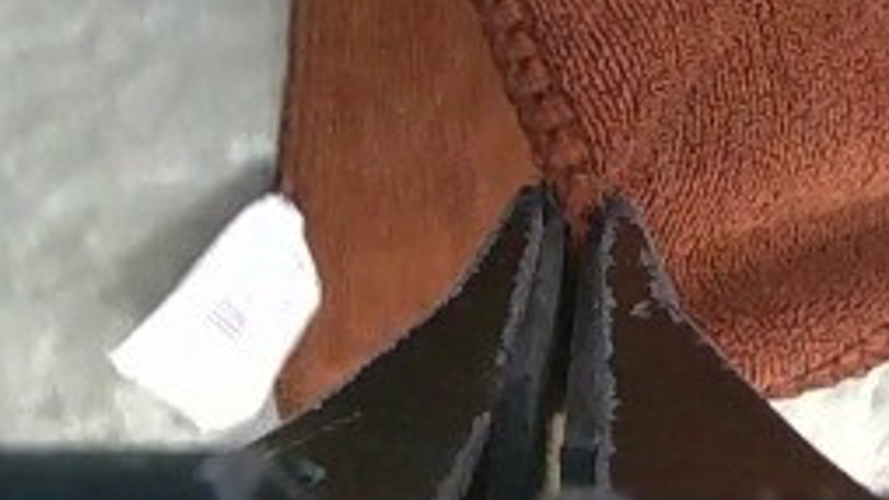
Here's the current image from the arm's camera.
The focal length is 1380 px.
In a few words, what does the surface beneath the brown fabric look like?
A pale greyish-white surface
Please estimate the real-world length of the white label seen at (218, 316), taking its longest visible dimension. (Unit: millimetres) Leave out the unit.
35
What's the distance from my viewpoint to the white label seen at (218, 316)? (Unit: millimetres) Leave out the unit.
225
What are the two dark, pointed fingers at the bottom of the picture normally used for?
They are used for gripping and picking up objects.
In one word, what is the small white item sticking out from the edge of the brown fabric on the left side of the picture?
Label
